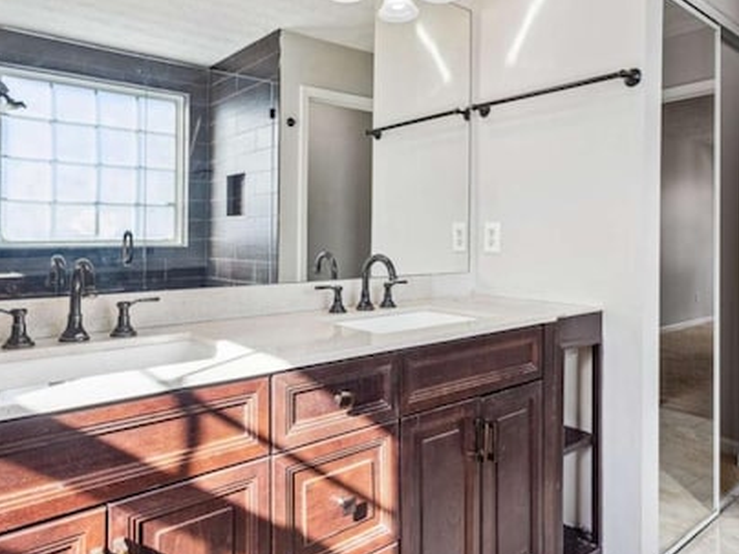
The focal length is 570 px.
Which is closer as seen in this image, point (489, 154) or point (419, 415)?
point (419, 415)

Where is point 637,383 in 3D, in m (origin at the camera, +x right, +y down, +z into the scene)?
(0.89, 0.35, 1.87)

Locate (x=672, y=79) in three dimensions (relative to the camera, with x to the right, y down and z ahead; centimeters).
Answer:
(110, -72, 197)

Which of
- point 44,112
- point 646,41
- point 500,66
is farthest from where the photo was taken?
point 500,66

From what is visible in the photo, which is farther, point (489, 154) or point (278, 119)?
point (489, 154)

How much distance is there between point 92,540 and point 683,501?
7.01 ft

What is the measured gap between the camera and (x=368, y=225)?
218 cm

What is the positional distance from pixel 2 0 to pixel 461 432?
1.62 metres

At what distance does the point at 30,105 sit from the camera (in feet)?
4.80

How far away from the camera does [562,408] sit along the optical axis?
6.09 ft

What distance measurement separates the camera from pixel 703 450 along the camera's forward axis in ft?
7.62

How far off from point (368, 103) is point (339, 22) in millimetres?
309

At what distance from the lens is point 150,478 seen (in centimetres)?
108

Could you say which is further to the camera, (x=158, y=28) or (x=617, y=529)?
(x=617, y=529)

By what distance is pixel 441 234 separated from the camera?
238 cm

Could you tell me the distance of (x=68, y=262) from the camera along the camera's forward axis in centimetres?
152

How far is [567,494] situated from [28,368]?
1804 millimetres

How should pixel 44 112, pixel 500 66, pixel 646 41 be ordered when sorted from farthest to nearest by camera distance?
pixel 500 66, pixel 646 41, pixel 44 112

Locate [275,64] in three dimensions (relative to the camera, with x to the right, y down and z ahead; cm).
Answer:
(-32, -72, 191)

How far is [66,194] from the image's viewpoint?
1523 millimetres

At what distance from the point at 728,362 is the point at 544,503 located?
1907 millimetres

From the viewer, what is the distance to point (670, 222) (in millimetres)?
2021

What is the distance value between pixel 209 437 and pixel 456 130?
1687 millimetres
